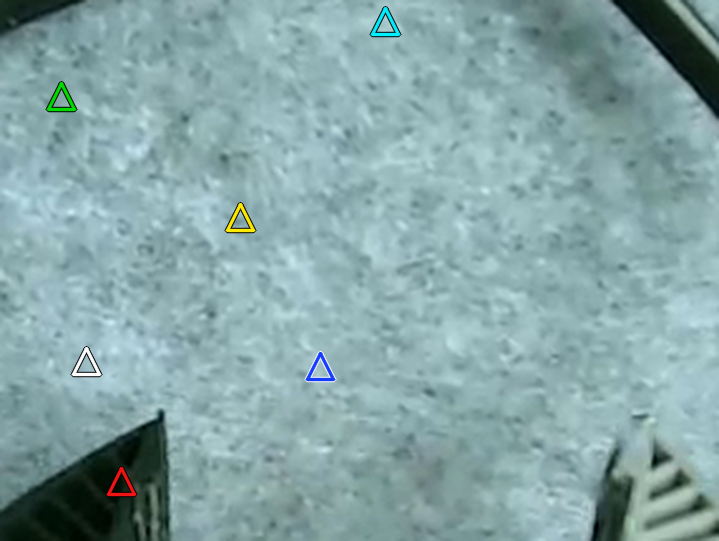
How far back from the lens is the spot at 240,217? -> 12.4 cm.
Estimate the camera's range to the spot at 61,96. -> 11.6 cm.
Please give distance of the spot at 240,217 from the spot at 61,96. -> 2.3 cm.
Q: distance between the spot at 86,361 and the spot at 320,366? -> 2.8 cm.
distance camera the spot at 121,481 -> 11.6 cm.
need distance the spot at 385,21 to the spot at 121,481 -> 5.4 cm.
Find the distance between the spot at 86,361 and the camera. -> 13.2 cm.
